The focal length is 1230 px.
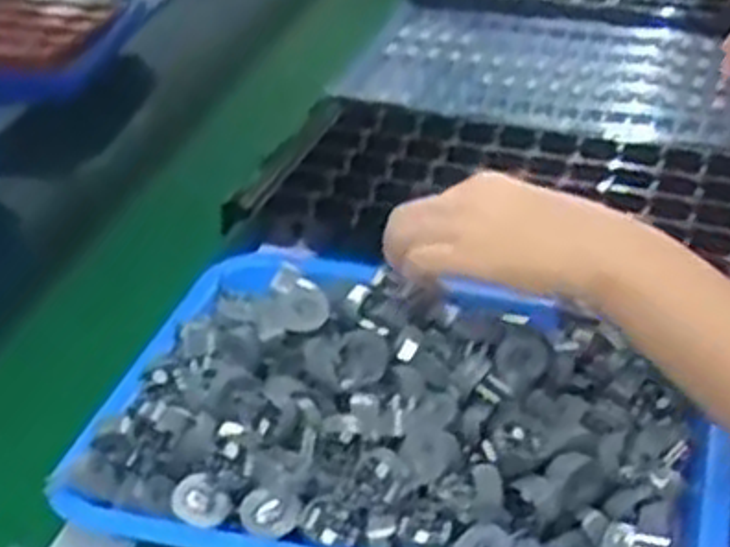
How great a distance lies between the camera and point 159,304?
150.6 cm

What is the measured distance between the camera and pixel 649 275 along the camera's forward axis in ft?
2.014

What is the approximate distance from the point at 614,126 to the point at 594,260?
0.371 metres

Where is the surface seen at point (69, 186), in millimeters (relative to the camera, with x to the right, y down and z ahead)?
(-338, -99, 1428)

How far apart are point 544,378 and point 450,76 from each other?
0.468 m

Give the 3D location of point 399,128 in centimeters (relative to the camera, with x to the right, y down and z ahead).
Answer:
(2.7, -11.5, 98.0)

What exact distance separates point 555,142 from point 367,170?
155mm

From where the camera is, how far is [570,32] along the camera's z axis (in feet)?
3.980

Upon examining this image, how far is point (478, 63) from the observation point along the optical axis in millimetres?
1106

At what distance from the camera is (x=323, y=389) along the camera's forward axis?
63.7 cm

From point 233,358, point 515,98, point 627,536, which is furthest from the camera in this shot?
point 515,98

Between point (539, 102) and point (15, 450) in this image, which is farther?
point (15, 450)

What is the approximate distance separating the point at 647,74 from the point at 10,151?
67.6cm

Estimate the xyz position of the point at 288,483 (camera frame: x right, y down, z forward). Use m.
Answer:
(-0.036, 0.100, 0.585)

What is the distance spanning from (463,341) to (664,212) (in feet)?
0.900

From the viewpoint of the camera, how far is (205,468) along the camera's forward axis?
61.3cm

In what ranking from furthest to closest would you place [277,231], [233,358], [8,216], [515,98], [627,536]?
[8,216] > [515,98] > [277,231] > [233,358] > [627,536]

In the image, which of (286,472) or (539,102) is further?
(539,102)

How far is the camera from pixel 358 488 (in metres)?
0.589

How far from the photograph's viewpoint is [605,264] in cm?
62.9

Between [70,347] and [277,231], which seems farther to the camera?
[70,347]

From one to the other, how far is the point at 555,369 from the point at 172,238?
3.046 feet

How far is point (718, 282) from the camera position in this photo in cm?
58.9
